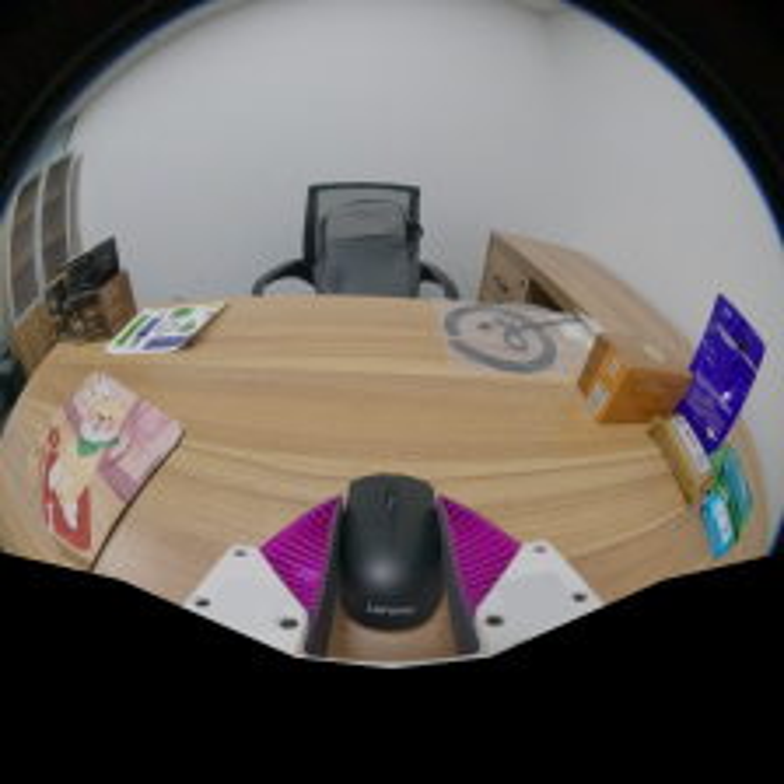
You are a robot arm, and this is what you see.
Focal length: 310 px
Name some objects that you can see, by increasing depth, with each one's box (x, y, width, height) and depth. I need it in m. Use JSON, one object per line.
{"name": "brown package", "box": [578, 332, 115, 92], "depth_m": 0.235}
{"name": "white green paper leaflet", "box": [105, 301, 119, 53], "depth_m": 0.360}
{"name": "wooden cabinet", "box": [480, 234, 94, 78], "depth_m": 0.903}
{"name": "black mesh office chair", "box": [252, 182, 206, 119], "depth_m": 0.904}

